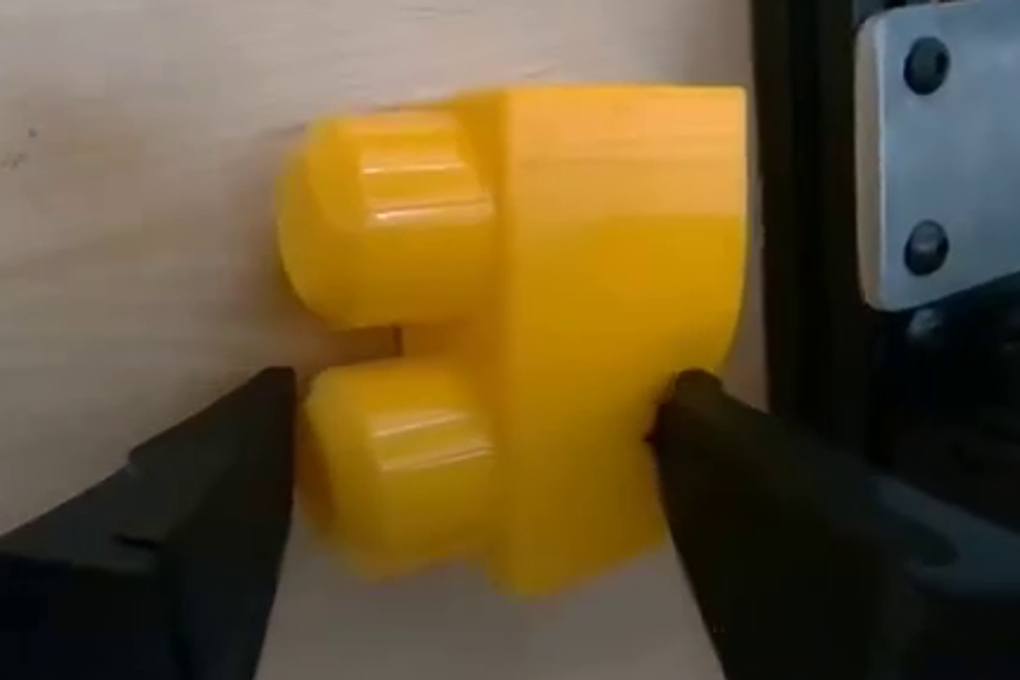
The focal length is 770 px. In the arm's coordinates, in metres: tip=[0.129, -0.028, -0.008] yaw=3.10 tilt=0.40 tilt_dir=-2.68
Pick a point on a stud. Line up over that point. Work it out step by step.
Stud: pixel (364, 462)
Spot straight below the gripper: (485, 396)
Gap right in the picture ≈ -0.022 m
Gap up in the picture ≈ 0.000 m
Picture right, in the arm's axes = (cos(yaw), sin(yaw)) = (cos(3.10), sin(3.10)) = (-0.999, 0.042)
Picture up, in the arm's axes = (-sin(yaw), cos(yaw)) = (-0.042, -0.999)
Move = gap right * picture right + gap up * picture up = -0.022 * (-0.999, 0.042) + 0.000 * (-0.042, -0.999) = (0.022, -0.001) m
Goal = tip + move = (0.129, -0.028) + (0.022, -0.001) = (0.151, -0.029) m
Length of the move = sqrt(0.022^2 + (-0.001)^2) = 0.022 m
Lined up before the move (within 0.02 m)? 0.022 >= 0.02, so no
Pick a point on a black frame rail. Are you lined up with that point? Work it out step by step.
Black frame rail: pixel (838, 72)
Spot straight below the gripper: (485, 396)
Gap right in the picture ≈ 0.055 m
Gap up in the picture ≈ 0.046 m
Picture right, in the arm's axes = (cos(yaw), sin(yaw)) = (cos(3.10), sin(3.10)) = (-0.999, 0.042)
Picture up, in the arm's axes = (-sin(yaw), cos(yaw)) = (-0.042, -0.999)
Move = gap right * picture right + gap up * picture up = 0.055 * (-0.999, 0.042) + 0.046 * (-0.042, -0.999) = (-0.057, -0.044) m
Goal = tip + move = (0.129, -0.028) + (-0.057, -0.044) = (0.072, -0.072) m
Length of the move = sqrt((-0.057)^2 + (-0.044)^2) = 0.072 m
Lined up (within 0.02 m)? 0.072 >= 0.02, so no
